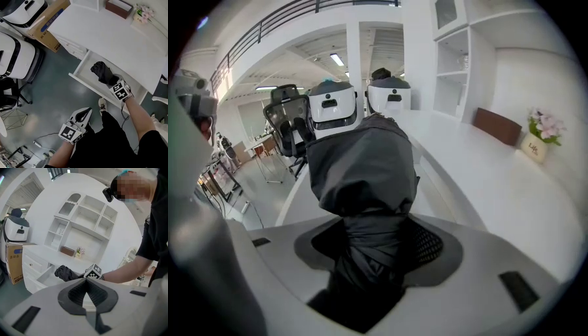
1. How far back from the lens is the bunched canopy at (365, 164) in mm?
86 millimetres.
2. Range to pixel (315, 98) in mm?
824 millimetres.
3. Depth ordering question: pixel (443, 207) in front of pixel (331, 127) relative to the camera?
Yes.
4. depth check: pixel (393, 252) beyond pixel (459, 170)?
No.
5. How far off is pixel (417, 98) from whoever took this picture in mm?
1161 millimetres.
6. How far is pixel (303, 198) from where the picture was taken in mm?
132 millimetres.
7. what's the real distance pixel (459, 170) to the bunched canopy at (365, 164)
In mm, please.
144 millimetres.
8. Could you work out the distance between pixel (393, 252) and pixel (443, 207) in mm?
200 millimetres.
